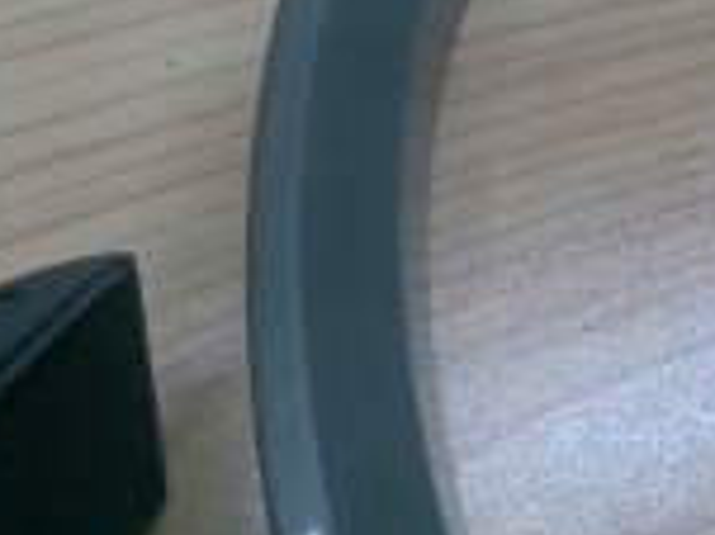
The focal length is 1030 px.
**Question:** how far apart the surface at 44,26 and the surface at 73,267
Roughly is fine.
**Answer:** 2 inches

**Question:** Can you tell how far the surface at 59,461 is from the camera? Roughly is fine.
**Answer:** 3 inches

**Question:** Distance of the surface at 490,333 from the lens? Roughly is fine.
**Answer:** 4 inches

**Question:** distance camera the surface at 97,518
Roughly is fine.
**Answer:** 3 inches

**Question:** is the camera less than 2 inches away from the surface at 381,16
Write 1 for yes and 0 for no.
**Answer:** 0

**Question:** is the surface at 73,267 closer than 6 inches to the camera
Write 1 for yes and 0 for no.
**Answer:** 1

